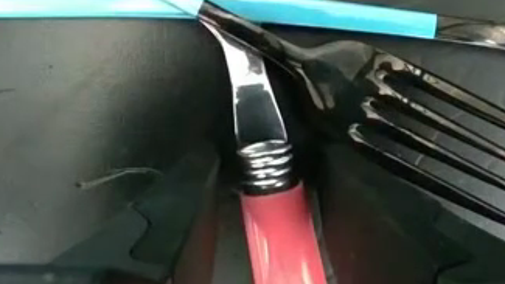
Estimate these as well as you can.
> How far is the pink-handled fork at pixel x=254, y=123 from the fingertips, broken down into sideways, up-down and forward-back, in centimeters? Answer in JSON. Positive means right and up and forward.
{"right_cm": -0.3, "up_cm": 1.3, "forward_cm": -0.7}
